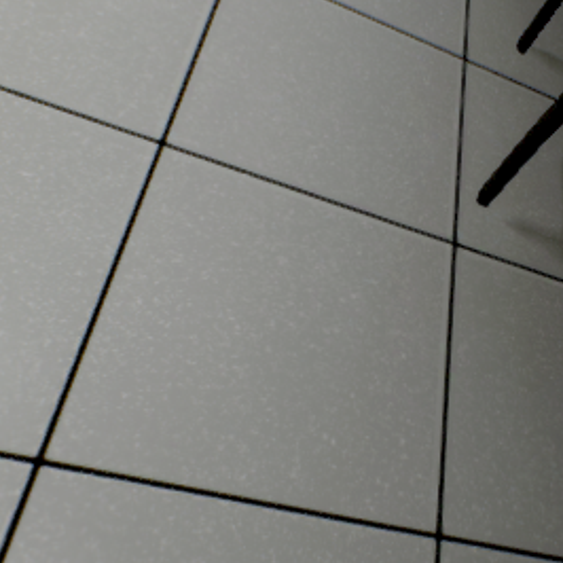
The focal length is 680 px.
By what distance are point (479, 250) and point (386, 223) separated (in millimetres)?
180

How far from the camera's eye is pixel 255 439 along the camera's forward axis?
900 mm

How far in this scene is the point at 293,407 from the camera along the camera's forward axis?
0.93 meters

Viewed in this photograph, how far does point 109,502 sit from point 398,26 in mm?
1078

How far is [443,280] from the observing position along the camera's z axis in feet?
3.64

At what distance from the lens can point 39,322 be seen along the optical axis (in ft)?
3.00

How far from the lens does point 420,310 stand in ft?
3.50

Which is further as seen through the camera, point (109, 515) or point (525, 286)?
point (525, 286)

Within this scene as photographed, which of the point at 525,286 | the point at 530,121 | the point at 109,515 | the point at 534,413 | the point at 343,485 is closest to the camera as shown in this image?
the point at 109,515

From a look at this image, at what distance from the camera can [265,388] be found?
94 cm

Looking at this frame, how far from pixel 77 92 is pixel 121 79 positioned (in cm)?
7

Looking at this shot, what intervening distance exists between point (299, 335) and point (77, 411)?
30 cm

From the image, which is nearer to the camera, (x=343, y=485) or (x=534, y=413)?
(x=343, y=485)

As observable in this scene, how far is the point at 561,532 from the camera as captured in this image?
0.93 meters

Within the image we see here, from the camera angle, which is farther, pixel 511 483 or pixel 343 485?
pixel 511 483

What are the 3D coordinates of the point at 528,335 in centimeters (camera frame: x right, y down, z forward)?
(42, 9, 110)

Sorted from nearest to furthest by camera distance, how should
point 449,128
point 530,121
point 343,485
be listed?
point 343,485
point 449,128
point 530,121

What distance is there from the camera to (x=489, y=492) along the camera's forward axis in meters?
0.94

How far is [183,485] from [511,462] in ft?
1.55

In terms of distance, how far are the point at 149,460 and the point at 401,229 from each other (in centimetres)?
55

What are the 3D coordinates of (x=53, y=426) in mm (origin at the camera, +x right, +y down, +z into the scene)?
(-253, 170, 855)

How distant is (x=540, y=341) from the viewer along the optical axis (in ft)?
3.60

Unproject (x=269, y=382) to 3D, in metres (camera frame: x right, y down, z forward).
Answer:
(-0.01, 0.14, 0.94)
